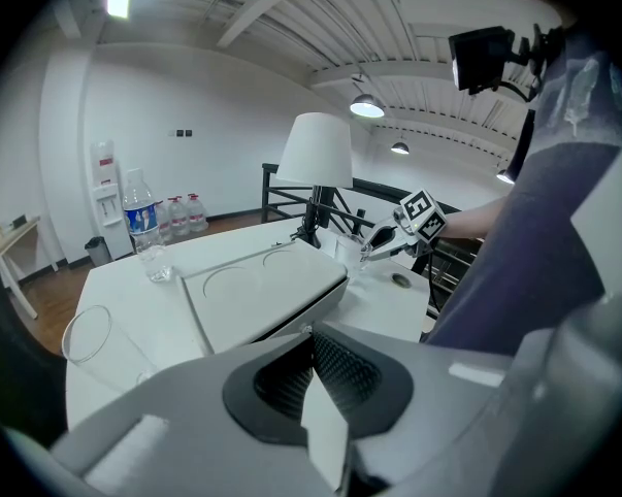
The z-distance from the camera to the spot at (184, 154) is 62 in.
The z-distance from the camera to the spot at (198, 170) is 71 in.
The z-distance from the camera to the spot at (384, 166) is 149 in.
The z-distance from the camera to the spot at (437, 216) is 10 in.
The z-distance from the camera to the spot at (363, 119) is 132 in.
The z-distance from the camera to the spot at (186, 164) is 65 in.
